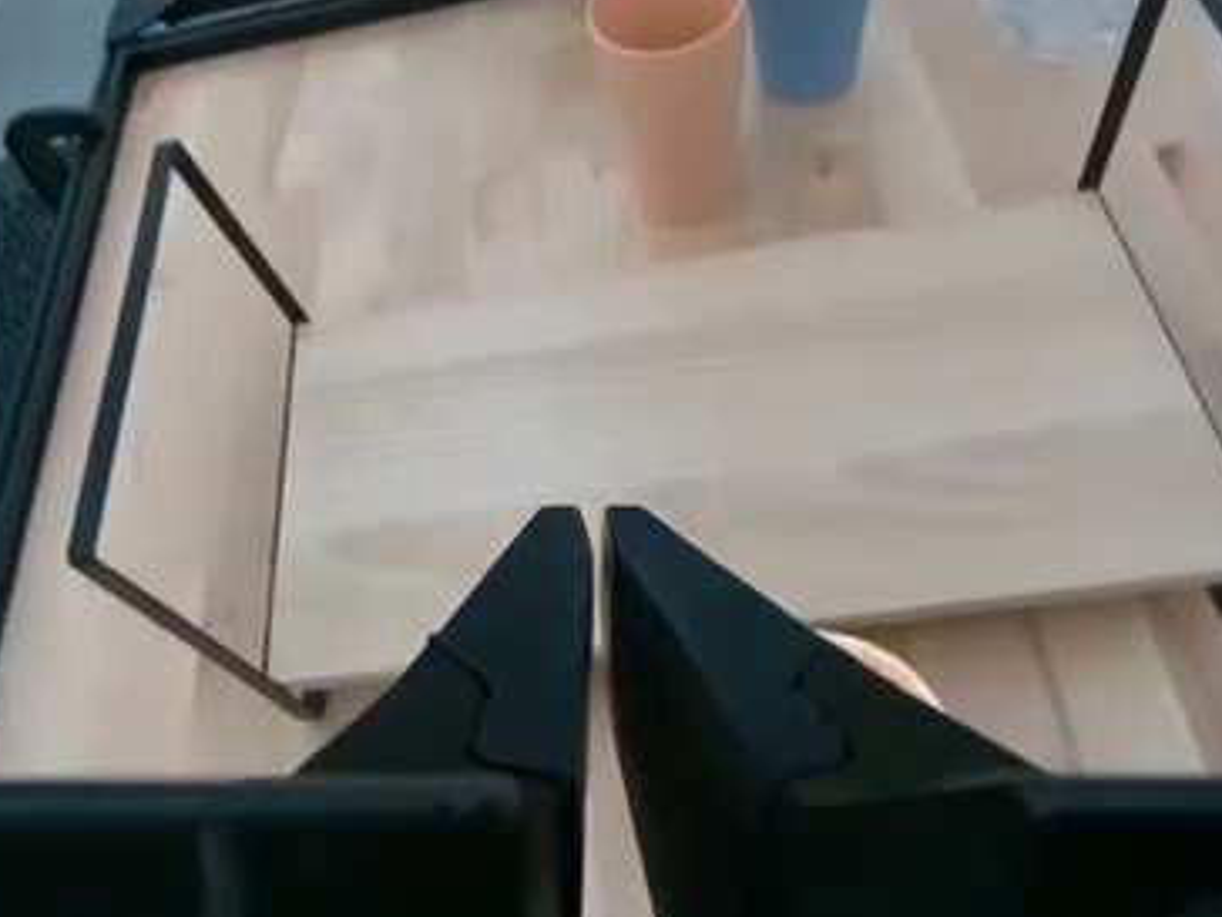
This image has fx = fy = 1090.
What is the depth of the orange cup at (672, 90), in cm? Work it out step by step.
Real span ≈ 6.8 cm
Endpoints: (605, 90), (740, 90)
Span in the image = 740 − 605 = 135 px
Distance from the camera = focal length × real span ÷ span in the image = 1090 × 6.8 ÷ 135 = 54.9 cm
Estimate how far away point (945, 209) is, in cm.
58.2
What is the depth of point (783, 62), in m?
0.622
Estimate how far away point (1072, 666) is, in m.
0.434
